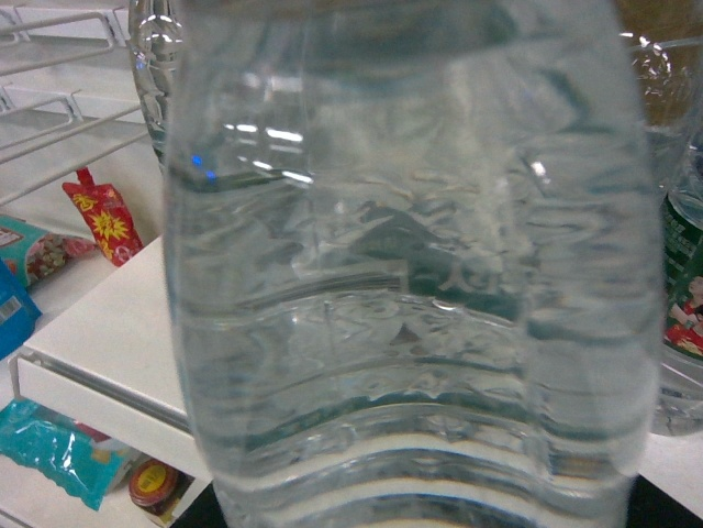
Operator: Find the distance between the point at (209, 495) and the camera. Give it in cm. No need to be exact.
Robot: 8 cm
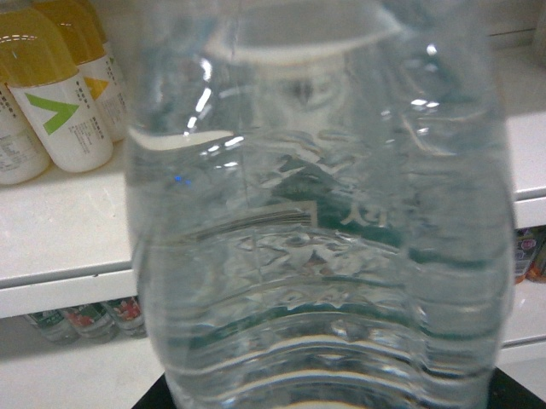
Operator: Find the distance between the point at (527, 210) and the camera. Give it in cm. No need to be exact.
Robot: 26 cm
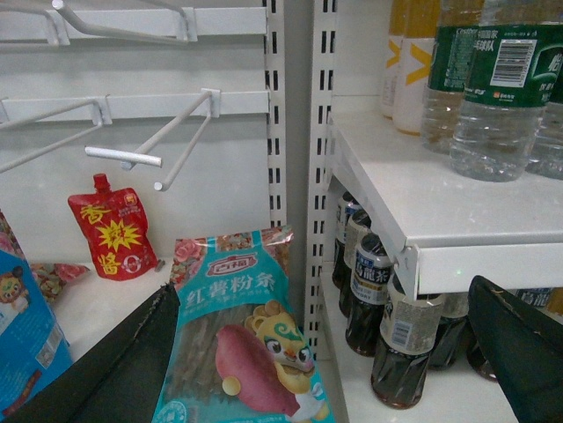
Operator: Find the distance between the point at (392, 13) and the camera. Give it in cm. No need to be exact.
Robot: 43 cm
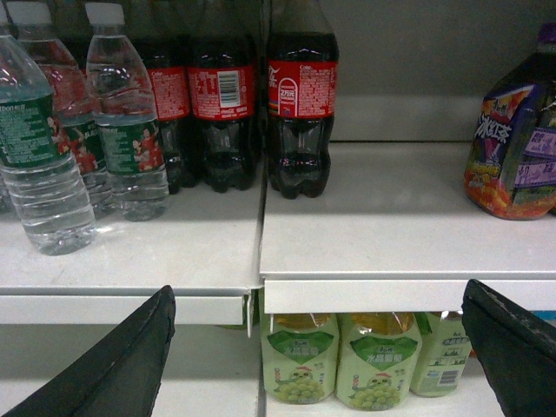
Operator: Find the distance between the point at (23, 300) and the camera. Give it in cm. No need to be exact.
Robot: 30 cm
